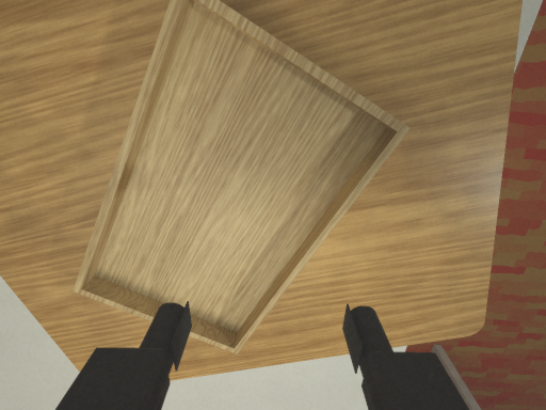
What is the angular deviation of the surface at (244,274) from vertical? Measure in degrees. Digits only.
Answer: 90
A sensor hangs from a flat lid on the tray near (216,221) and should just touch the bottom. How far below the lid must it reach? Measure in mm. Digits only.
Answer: 16
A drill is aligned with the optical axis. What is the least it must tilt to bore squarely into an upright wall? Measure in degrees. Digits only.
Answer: 65
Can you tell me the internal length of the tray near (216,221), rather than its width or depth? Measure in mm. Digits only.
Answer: 204
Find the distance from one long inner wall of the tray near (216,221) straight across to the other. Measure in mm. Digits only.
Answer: 127
